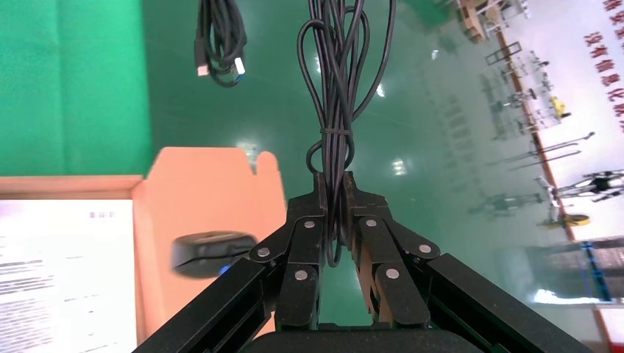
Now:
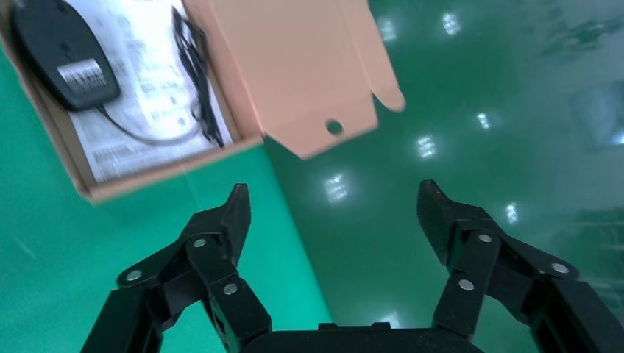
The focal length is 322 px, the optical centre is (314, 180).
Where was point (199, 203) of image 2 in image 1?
out of view
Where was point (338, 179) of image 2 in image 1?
out of view
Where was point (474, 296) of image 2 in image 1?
on the gripper
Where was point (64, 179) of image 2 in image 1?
out of view
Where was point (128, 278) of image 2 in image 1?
on the gripper
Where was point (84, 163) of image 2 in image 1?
out of view
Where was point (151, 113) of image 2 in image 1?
[63, 326]
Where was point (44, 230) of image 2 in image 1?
out of view
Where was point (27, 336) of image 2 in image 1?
out of view
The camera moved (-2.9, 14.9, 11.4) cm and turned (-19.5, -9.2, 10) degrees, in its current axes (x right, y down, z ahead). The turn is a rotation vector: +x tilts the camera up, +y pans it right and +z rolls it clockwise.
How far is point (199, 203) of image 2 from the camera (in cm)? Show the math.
Match in image 1: out of view, so can't triangulate
Depth ≈ 37.4 cm
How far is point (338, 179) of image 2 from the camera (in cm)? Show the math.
Match in image 1: out of view, so can't triangulate
Depth ≈ 49.3 cm
